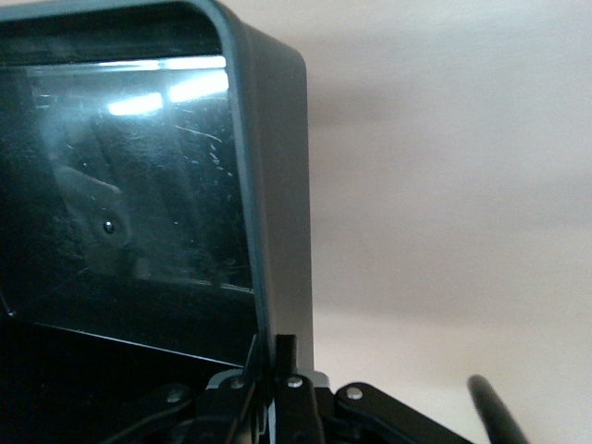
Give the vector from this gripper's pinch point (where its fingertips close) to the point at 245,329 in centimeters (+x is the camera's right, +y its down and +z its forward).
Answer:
(-2.5, 1.3, 8.0)

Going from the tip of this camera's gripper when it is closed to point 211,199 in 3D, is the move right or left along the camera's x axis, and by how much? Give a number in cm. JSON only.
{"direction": "left", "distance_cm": 4.0}

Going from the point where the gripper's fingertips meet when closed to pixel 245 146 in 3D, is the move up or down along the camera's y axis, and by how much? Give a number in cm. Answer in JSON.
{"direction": "up", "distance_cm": 8.1}

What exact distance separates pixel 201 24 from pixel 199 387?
216 mm

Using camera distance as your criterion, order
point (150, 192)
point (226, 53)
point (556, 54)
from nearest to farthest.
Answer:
point (226, 53)
point (150, 192)
point (556, 54)

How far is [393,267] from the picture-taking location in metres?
0.339

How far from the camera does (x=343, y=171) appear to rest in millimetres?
312

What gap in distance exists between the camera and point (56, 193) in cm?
24.0

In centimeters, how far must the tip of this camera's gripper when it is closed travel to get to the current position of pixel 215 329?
9.9

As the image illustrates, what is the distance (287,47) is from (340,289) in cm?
26.9

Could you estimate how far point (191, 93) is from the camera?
0.616ft

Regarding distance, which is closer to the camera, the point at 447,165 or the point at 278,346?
the point at 278,346

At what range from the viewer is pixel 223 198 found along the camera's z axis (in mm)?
209

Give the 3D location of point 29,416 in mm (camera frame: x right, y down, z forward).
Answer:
(-176, 126, 232)

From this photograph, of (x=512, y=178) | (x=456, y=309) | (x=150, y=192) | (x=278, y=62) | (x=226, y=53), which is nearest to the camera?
(x=226, y=53)

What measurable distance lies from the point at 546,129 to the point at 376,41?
144 mm

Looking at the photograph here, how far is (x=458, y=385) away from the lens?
1.241 feet

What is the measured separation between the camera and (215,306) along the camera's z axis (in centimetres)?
24.3

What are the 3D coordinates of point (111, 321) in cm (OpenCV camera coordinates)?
(-14.3, 7.5, 27.2)

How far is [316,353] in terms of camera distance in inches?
15.80

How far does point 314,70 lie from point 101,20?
0.621 ft

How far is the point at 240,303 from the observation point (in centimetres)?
23.7

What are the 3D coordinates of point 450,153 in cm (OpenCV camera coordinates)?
(12.2, -5.7, 28.7)

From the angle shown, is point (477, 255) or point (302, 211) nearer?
point (302, 211)

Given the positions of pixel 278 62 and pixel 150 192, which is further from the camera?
pixel 150 192

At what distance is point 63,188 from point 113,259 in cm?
5.7

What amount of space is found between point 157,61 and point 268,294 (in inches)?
5.52
